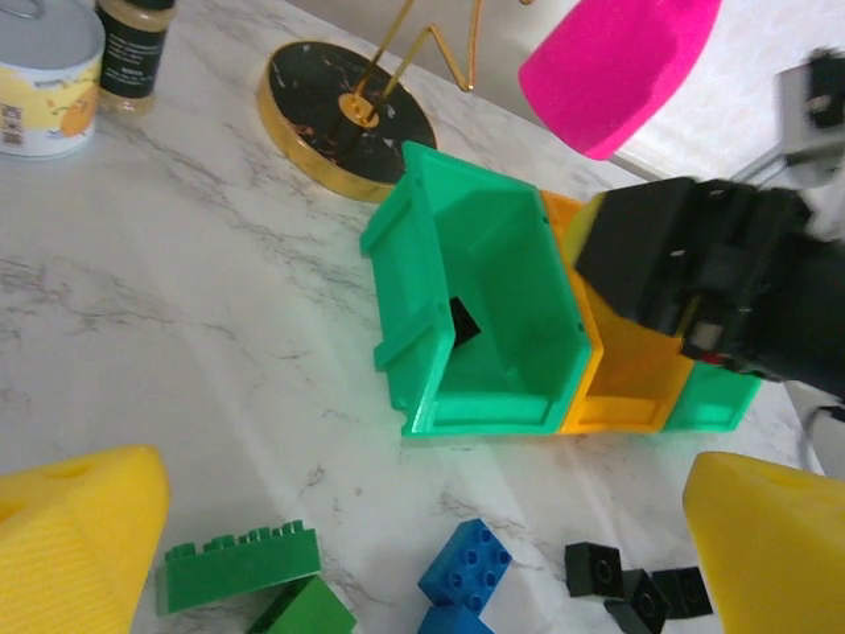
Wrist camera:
(1) How wide is the blue brick @ (470, 564), for grasping purposes in centimetres?
Solution: Roughly 3.5 centimeters.
(2) Can you tell me which is farther away, the long green brick @ (266, 558) or the orange bin?
Solution: The orange bin.
